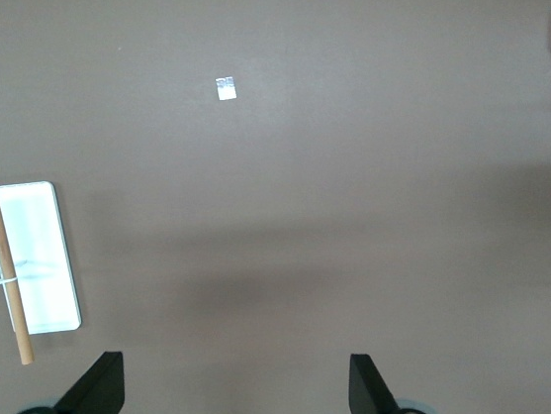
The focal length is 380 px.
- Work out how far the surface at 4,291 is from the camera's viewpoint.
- About 0.588 metres.
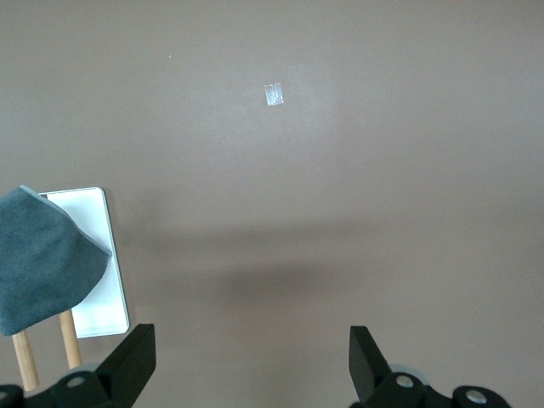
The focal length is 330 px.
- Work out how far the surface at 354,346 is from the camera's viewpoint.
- About 0.142 metres.
